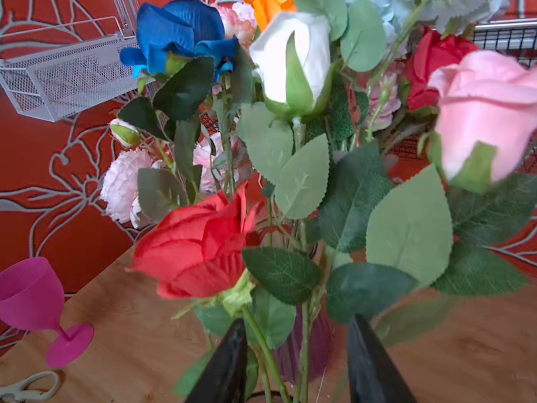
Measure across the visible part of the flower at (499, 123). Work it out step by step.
Actual span ≈ 4.8 cm
Opposite edges: (489, 51), (507, 174)
Span in pixels = √((507 - 489)² + (174 - 51)²) = 124 px
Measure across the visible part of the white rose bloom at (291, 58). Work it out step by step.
Actual span ≈ 4.4 cm
Opposite edges: (251, 58), (330, 58)
Span in pixels = 330 - 251 = 79 px
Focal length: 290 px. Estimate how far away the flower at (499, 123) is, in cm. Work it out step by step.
Depth = focal length · actual span / span in pixels = 290 · 4.8 / 124 = 11.2 cm
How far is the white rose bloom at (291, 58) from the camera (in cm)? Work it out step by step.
Depth = focal length · actual span / span in pixels = 290 · 4.4 / 79 = 16.2 cm
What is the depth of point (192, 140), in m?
0.208
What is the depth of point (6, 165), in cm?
55.2
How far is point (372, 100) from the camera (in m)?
0.202
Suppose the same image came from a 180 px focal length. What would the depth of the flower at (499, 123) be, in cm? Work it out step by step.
Depth = focal length · actual span / span in pixels = 180 · 4.8 / 124 = 7.0 cm
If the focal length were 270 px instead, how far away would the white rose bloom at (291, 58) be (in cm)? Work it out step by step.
Depth = focal length · actual span / span in pixels = 270 · 4.4 / 79 = 15.0 cm
